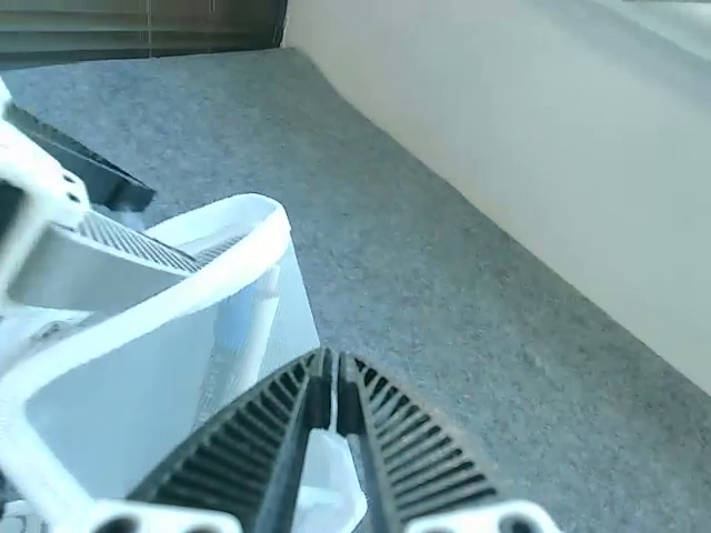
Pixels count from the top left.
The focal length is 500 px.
what is distance of point x=628, y=376 to the camera
Spell it out. Answer: Four hundred seventy-five millimetres.
distance from camera to point x=591, y=159? Spell it out. Answer: Four hundred eighty-five millimetres.
camera to point x=233, y=159 longer than camera to point x=281, y=516? (yes/no) Answer: Yes.
